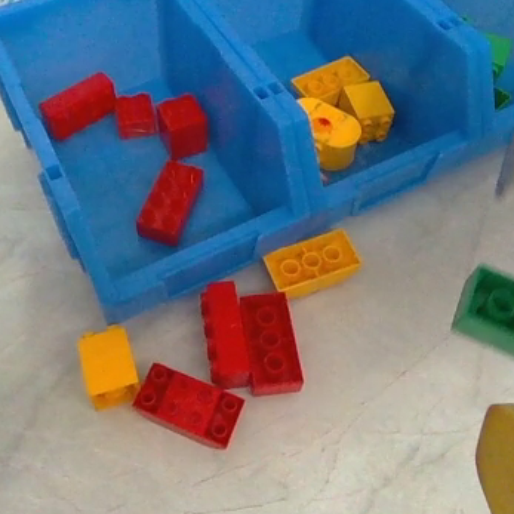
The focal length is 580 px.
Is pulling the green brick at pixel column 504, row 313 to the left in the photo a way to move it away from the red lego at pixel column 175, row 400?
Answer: No
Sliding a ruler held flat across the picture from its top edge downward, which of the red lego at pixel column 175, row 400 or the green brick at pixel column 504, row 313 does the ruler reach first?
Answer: The green brick
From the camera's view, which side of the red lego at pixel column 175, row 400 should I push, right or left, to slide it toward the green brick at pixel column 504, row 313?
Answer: Left
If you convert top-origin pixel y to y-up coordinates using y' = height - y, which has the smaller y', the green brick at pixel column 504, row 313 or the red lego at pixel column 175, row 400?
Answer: The red lego
